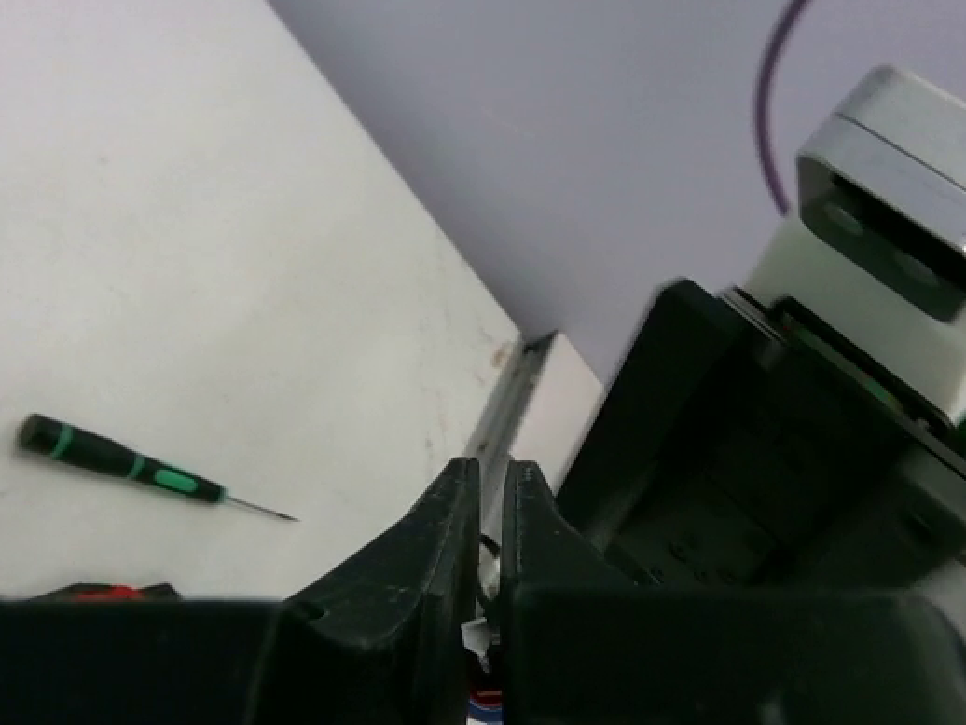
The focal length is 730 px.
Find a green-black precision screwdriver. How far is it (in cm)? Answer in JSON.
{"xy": [49, 437], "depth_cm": 31.1}
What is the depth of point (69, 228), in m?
0.37
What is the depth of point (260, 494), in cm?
40.2
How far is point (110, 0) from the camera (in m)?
0.45
